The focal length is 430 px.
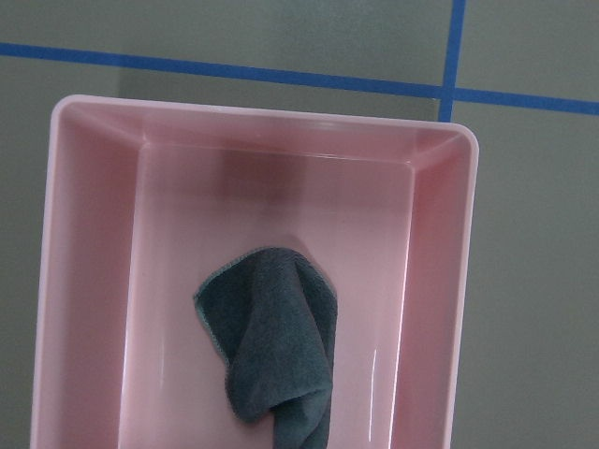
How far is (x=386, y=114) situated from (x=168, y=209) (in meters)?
0.192

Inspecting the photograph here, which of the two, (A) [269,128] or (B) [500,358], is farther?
(B) [500,358]

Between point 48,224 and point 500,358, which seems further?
point 500,358

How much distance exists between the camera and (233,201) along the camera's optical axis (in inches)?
13.85

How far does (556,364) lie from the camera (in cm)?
35.0

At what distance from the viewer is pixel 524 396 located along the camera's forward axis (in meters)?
0.351

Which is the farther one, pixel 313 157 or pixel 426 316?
pixel 313 157

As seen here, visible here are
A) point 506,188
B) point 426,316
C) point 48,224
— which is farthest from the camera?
point 506,188

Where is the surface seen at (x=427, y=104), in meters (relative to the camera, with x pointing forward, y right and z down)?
(0.346, 0.101, -0.095)

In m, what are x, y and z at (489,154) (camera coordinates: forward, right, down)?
(0.346, 0.151, -0.055)

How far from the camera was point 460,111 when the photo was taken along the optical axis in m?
0.345

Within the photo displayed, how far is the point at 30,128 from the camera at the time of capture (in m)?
0.357

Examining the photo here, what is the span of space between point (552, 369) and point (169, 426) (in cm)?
31.7

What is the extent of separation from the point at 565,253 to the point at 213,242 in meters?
0.284

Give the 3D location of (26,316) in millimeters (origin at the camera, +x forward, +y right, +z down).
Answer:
(362, -230, 79)

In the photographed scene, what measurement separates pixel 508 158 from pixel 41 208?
0.383 metres

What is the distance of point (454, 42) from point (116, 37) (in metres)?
0.273

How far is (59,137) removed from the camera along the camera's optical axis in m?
0.255

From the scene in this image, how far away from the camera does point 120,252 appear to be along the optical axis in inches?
13.29

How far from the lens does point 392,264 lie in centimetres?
35.0

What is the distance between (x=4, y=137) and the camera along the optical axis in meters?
0.358

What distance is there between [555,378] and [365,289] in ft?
0.559

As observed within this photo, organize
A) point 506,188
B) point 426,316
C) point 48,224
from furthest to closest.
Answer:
1. point 506,188
2. point 426,316
3. point 48,224
